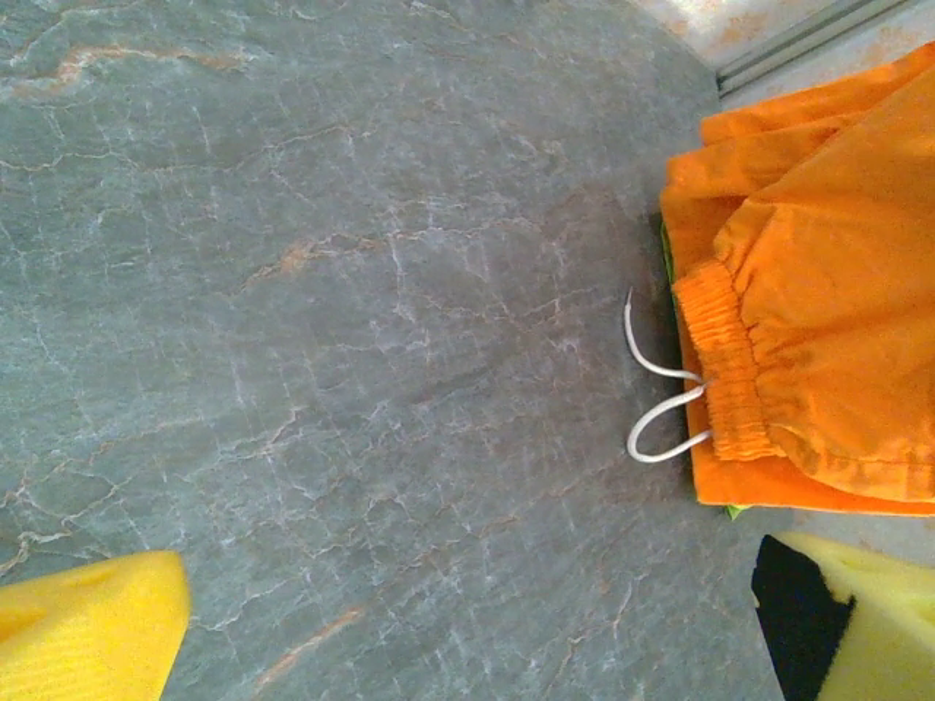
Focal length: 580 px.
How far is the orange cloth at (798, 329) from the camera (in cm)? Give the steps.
Real size ≈ 30.4 cm
Opposite edges: (798, 94), (798, 506)
Size in the image = 506 − 94 = 412 px
Distance = focal length × real size / size in the image = 580 × 30.4 / 412 = 42.8 cm
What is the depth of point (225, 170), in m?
0.26
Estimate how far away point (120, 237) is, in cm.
22.7
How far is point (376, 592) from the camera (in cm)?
27.1
